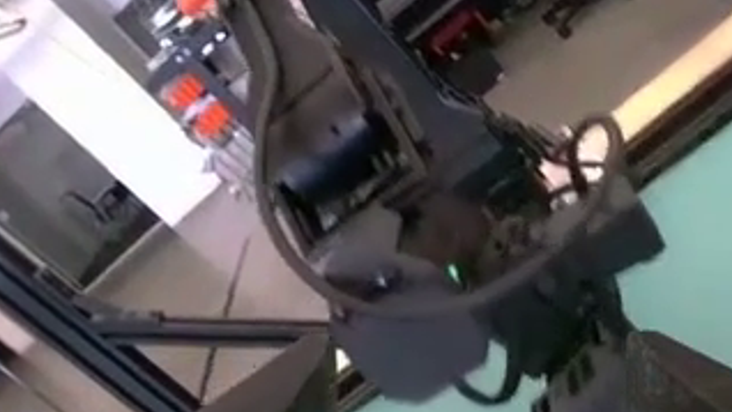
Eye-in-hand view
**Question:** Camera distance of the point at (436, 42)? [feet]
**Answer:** 14 feet

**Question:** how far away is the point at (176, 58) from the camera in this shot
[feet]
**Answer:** 9 feet

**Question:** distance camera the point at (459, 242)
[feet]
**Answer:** 1 foot

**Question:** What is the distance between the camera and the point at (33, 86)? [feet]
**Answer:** 15 feet

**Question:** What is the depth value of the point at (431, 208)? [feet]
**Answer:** 1 foot

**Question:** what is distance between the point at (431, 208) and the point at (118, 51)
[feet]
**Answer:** 15 feet

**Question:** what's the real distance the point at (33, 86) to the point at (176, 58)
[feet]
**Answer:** 8 feet

